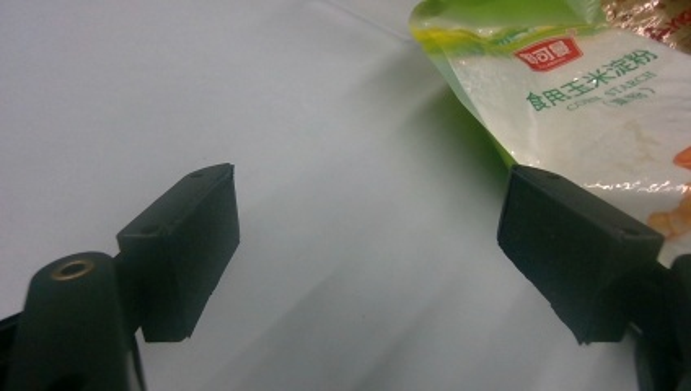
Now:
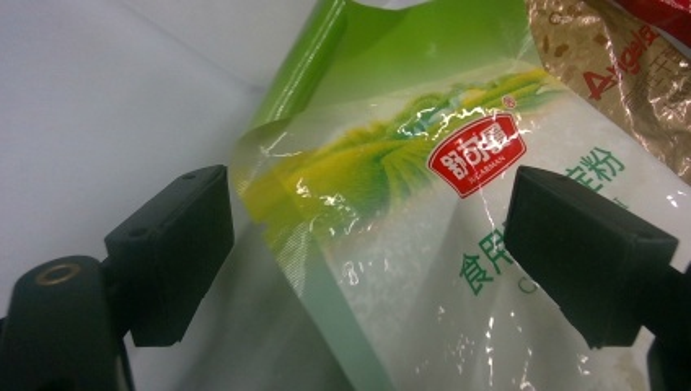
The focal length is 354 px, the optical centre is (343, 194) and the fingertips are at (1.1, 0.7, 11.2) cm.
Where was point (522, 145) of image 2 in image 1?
[579, 52]
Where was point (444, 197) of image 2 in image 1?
[520, 66]
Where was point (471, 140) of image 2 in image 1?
[542, 49]
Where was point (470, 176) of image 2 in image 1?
[539, 64]
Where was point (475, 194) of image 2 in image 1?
[541, 72]
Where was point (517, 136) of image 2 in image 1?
[576, 48]
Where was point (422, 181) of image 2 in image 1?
[506, 57]
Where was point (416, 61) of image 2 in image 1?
[505, 12]
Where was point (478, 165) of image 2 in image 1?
[545, 61]
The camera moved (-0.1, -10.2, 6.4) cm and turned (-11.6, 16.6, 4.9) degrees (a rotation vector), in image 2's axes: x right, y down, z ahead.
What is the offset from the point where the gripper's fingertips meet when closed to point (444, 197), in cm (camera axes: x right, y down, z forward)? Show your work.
Same point in image 1: (520, 66)
Lens distortion: small
Without the rotation = (520, 66) rotated by (11.6, -16.6, -4.9) degrees = (402, -17)
Disparity in y = -17 - 197 = -214 px
Pixels from centre = -17 - 194 = -211 px
Depth = (focal length × move down - pixels from centre × move ahead) / disparity = (354 × (-10.2) - (-211) × 6.4) / (-214) = (-3610.8 - (-1350.4)) / (-214) = -2260.4 / (-214) = 10.6 cm
Right of the camera = (x - centre x) × depth / focal length = (444 - 343) × 10.6 / 354 = 3.0 cm
Down from the camera = (y - centre y) × depth / focal length = (197 - 194) × 10.6 / 354 = 0.1 cm
Offset = (right, down, depth) - fingertips = (3.0, 0.1, 10.6) - (1.1, 0.7, 11.2) = (1.9, -0.6, -0.6) cm
Would the fingertips close on that exact spot? yes
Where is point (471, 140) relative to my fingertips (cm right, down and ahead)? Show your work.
Same point in image 1: (542, 49)
Lens distortion: small
Without the rotation = (542, 49) rotated by (11.6, -16.6, -4.9) degrees = (421, -34)
Disparity in y = -34 - 140 = -174 px
Pixels from centre = -34 - 194 = -228 px
Depth = (focal length × move down - pixels from centre × move ahead) / disparity = (354 × (-10.2) - (-228) × 6.4) / (-174) = (-3610.8 - (-1459.2)) / (-174) = -2151.6 / (-174) = 12.4 cm
Right of the camera = (x - centre x) × depth / focal length = (471 - 343) × 12.4 / 354 = 4.5 cm
Down from the camera = (y - centre y) × depth / focal length = (140 - 194) × 12.4 / 354 = -1.9 cm
Offset = (right, down, depth) - fingertips = (4.5, -1.9, 12.4) - (1.1, 0.7, 11.2) = (3.4, -2.6, 1.2) cm
Would the fingertips close on that exact spot? no
